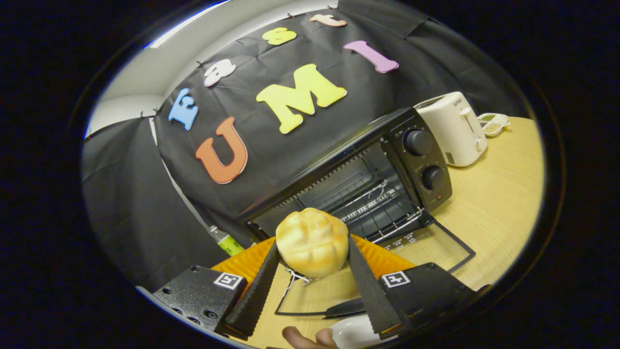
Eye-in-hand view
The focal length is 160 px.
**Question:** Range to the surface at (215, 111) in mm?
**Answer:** ~644 millimetres

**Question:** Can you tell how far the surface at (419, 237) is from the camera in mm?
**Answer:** ~190 millimetres

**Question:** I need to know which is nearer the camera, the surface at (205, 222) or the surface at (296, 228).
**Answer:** the surface at (296, 228)

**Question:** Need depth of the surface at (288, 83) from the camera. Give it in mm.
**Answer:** ~580 millimetres

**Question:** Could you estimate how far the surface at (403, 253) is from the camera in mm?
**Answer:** ~186 millimetres

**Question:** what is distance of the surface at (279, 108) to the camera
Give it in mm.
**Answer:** ~603 millimetres

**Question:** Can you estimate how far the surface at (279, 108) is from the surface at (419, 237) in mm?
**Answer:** ~686 millimetres

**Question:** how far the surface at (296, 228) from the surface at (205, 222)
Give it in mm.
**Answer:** ~923 millimetres

